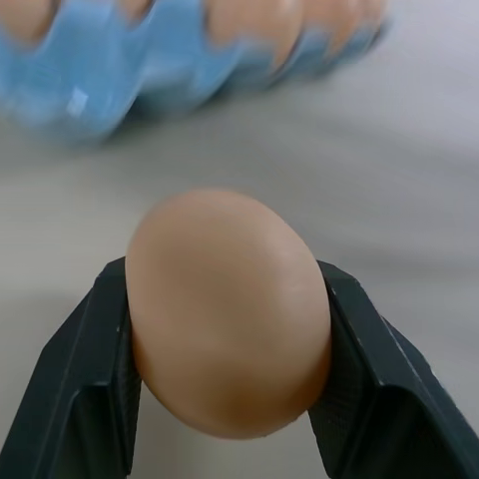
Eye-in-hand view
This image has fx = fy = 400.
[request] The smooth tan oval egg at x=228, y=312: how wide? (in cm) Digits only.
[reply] 3.4
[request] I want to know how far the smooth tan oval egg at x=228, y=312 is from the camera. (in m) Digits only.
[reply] 0.064
